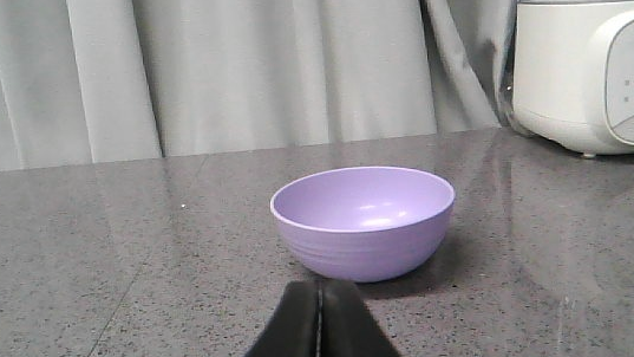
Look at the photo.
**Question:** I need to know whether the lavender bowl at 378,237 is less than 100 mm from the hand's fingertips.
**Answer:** no

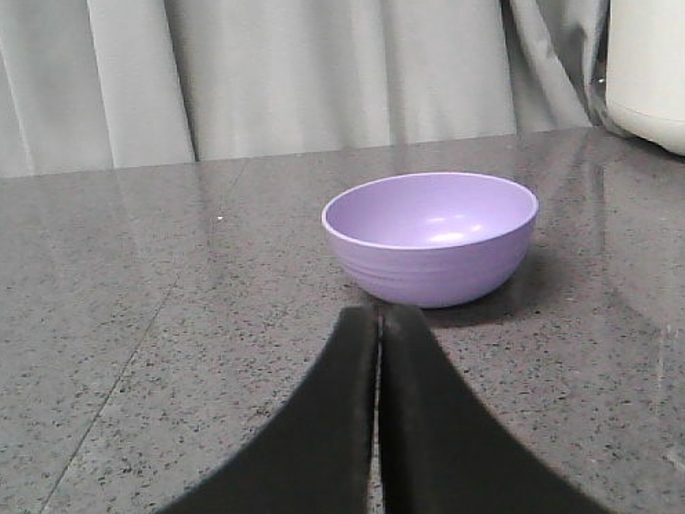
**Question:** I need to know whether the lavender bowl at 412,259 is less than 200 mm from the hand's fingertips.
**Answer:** no

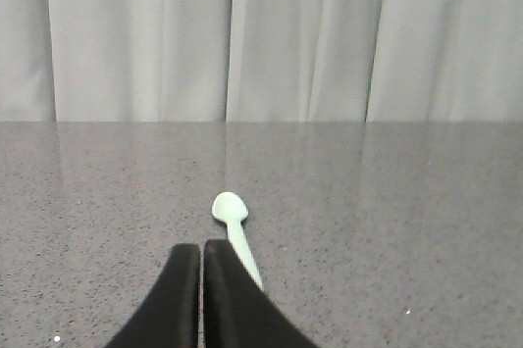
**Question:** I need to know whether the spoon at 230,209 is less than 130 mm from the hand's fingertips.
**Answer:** no

